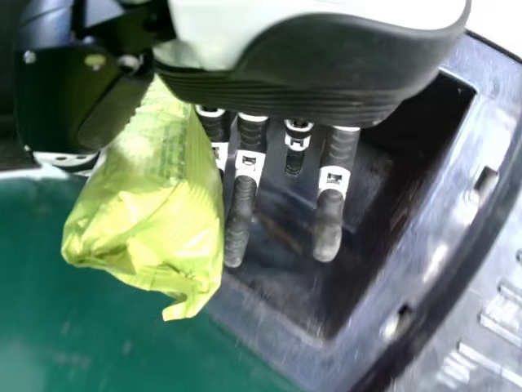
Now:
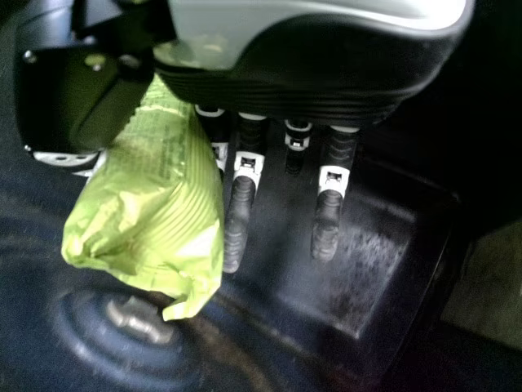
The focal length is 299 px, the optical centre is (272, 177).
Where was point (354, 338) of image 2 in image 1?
[351, 231]
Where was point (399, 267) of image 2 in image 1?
[381, 191]
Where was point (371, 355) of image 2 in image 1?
[359, 242]
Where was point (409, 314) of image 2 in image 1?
[382, 219]
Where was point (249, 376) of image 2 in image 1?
[291, 242]
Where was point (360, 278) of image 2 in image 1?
[357, 195]
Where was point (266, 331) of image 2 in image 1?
[300, 222]
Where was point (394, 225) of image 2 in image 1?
[381, 164]
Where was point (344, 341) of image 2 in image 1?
[345, 232]
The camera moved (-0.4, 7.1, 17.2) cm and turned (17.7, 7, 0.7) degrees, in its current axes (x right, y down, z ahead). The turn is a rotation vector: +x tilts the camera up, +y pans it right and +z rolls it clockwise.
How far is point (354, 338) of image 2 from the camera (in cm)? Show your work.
Same point in image 1: (351, 231)
Lens distortion: too large to triangulate
Depth by eye ≈ 24.2 cm
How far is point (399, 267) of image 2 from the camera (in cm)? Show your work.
Same point in image 1: (381, 191)
Lens distortion: too large to triangulate
Depth by eye ≈ 25.5 cm
